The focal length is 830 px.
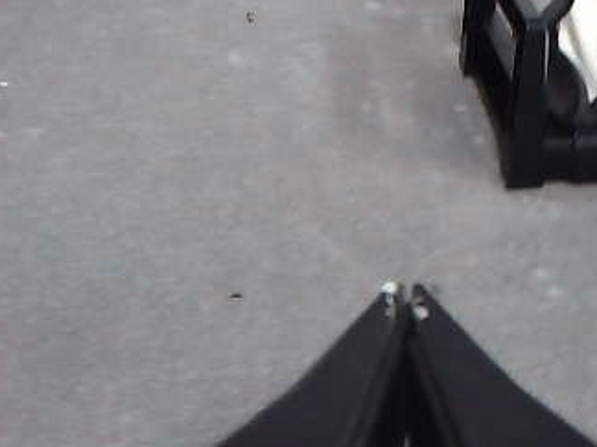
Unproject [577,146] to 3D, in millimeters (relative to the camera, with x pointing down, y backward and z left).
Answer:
(-33, -351, -121)

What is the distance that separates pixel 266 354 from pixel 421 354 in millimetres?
190

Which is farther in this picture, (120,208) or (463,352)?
(120,208)

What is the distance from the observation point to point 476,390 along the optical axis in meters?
0.095

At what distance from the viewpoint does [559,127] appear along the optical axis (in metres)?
0.360

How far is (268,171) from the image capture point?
1.235ft

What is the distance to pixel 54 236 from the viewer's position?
347 mm

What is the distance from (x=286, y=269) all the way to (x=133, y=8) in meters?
0.263

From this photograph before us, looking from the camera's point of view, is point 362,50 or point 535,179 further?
point 362,50

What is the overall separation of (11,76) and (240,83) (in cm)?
11.7

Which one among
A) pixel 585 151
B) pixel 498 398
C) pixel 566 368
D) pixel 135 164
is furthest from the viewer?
pixel 135 164

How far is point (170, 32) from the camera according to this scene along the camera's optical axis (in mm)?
491

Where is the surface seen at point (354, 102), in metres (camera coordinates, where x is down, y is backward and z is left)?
(-0.062, -0.423, -0.028)

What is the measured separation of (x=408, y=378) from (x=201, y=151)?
28.8cm

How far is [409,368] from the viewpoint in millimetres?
111

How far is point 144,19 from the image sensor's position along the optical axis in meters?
0.506

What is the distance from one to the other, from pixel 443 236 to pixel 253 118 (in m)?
0.125

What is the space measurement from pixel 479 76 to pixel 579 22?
61mm

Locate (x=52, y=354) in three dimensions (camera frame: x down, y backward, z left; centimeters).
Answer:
(4.3, -29.8, 8.1)

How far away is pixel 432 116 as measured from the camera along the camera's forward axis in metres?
0.410

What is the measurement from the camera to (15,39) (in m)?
0.488

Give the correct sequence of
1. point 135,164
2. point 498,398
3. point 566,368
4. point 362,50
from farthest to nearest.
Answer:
point 362,50, point 135,164, point 566,368, point 498,398

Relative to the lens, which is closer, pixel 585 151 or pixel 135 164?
pixel 585 151
